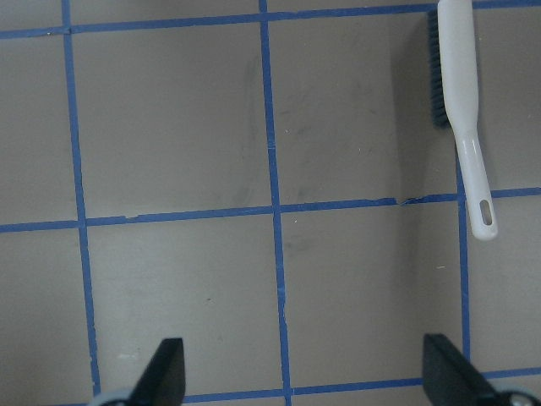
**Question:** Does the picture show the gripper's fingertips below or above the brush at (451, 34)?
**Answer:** The gripper's fingertips appear below the brush at (451, 34) in the picture.

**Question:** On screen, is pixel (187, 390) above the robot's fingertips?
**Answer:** No.

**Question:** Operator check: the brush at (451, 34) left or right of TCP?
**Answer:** From what I can see, right.

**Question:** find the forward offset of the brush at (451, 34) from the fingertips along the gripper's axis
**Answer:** 0.297 m forward.

